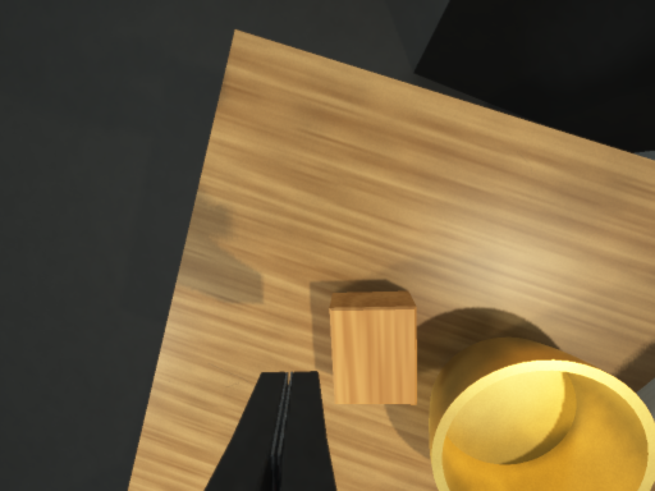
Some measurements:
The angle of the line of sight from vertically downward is 11°.
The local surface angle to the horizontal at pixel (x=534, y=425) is 0°.
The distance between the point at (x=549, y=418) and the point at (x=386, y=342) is 9 cm.
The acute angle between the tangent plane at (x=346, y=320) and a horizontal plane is 0°.
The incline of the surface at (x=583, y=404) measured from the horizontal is 75°.
